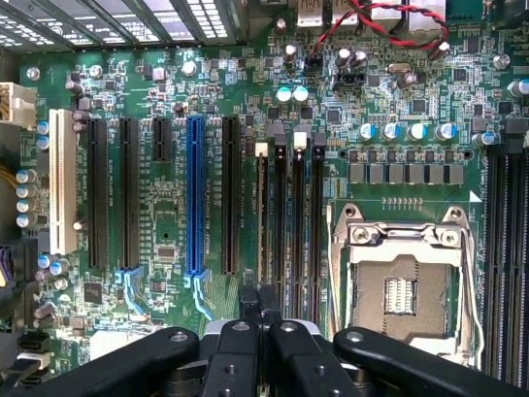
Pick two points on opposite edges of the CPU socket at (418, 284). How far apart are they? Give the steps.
Actual size ≈ 7.5 cm
Edge pixels: (331, 283), (473, 286)
Apparent size = √((473 - 331)² + (286 - 283)²) = 142 px
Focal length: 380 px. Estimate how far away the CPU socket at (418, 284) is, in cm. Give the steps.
Depth = focal length · actual size / apparent size = 380 · 7.5 / 142 = 20.1 cm
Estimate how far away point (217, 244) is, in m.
0.226
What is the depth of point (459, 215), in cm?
20.7
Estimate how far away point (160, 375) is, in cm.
9.4
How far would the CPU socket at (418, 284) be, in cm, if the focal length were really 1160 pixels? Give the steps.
Depth = focal length · actual size / apparent size = 1160 · 7.5 / 142 = 61.3 cm
